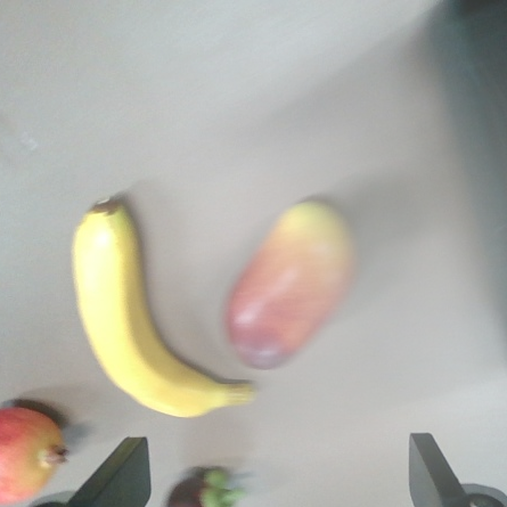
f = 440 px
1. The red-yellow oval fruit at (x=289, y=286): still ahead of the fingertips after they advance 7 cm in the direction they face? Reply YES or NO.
YES
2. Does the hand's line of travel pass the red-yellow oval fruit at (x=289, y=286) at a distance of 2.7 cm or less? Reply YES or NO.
NO
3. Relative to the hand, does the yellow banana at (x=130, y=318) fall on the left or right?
Left
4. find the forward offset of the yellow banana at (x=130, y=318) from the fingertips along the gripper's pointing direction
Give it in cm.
14.8 cm
